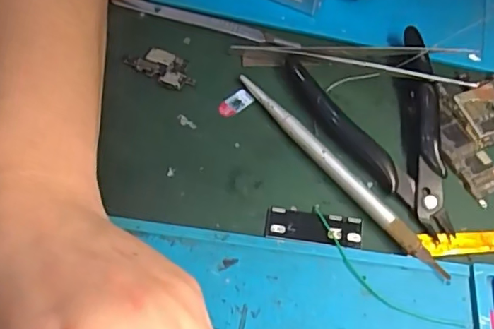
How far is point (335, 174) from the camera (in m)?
0.257
